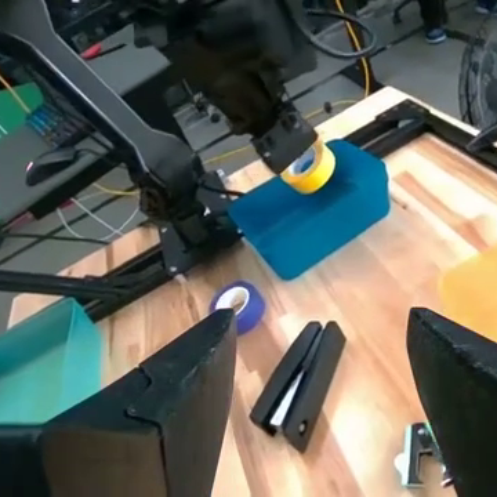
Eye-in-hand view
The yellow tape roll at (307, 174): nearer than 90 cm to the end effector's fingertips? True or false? True.
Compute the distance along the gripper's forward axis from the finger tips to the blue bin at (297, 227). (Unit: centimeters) 39.6 cm.
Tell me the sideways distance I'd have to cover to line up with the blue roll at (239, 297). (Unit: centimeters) 6.7 cm to the left.
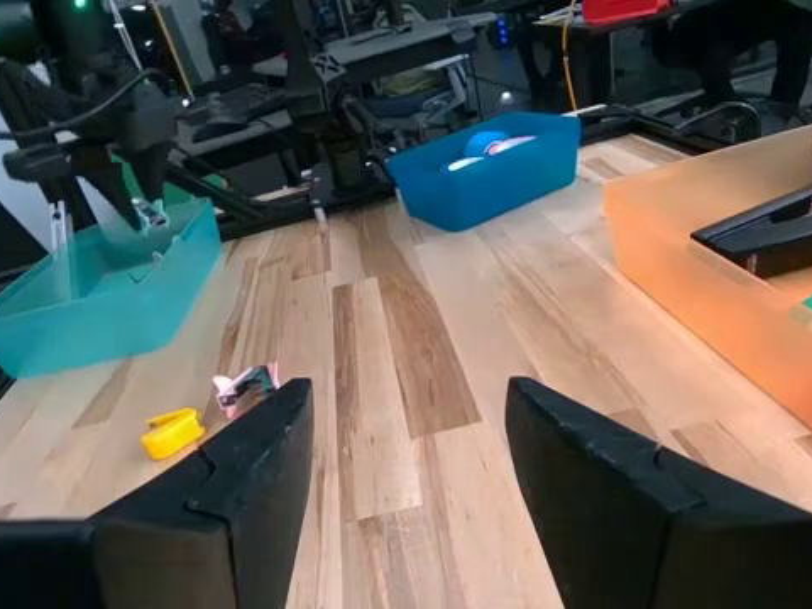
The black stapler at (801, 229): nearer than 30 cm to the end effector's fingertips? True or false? False.
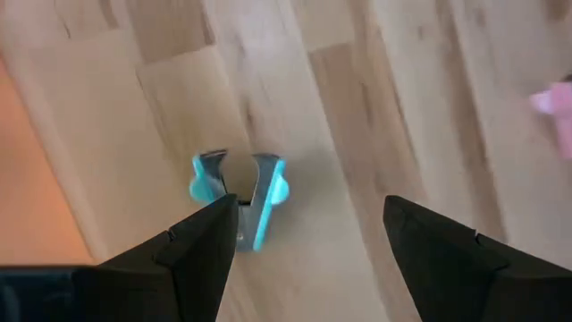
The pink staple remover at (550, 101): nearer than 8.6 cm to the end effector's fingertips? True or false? False.
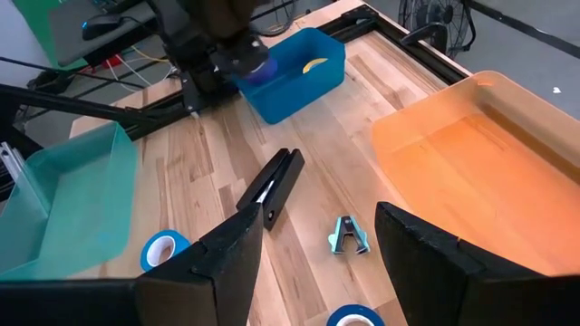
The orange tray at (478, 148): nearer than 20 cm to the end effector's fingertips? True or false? False.
